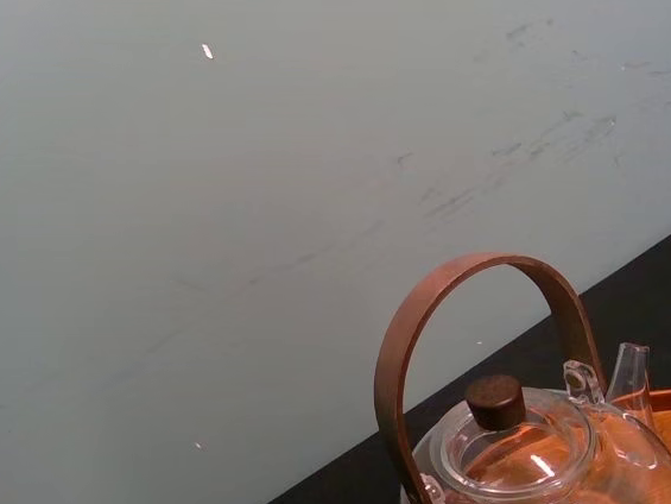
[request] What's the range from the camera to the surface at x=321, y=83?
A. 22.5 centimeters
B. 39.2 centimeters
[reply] B.
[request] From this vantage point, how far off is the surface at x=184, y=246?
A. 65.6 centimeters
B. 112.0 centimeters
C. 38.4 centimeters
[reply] C.
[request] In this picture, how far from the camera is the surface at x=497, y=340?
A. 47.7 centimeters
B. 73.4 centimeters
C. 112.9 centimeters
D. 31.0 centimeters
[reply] A.
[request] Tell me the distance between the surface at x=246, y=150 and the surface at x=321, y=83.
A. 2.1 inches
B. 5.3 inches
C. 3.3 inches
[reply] C.
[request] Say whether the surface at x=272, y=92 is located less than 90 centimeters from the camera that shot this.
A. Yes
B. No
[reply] A.
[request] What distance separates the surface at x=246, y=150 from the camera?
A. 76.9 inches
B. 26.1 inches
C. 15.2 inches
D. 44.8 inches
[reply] C.
